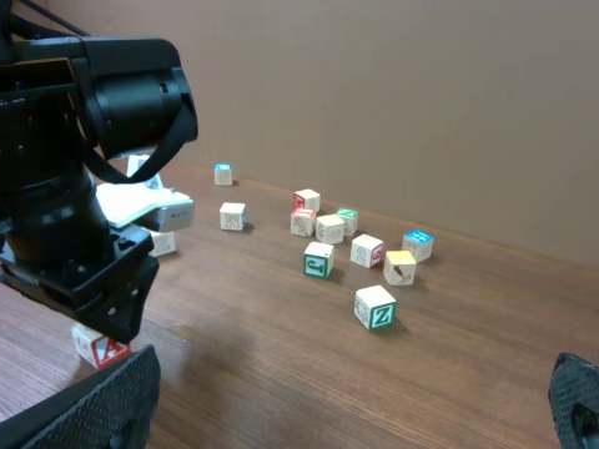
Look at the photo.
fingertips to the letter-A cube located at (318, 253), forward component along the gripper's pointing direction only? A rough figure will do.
~34 centimeters.
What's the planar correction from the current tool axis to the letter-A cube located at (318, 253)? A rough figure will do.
Left by 5 centimeters and down by 16 centimeters.
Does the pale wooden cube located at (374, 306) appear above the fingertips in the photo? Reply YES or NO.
YES.
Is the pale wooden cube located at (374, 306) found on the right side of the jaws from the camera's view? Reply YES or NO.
YES.
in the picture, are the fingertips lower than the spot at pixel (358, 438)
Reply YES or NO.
NO.
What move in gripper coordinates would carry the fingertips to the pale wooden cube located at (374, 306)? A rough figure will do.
Right by 2 centimeters, down by 16 centimeters and forward by 25 centimeters.
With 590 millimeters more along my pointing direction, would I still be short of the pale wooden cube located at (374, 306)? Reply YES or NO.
NO.
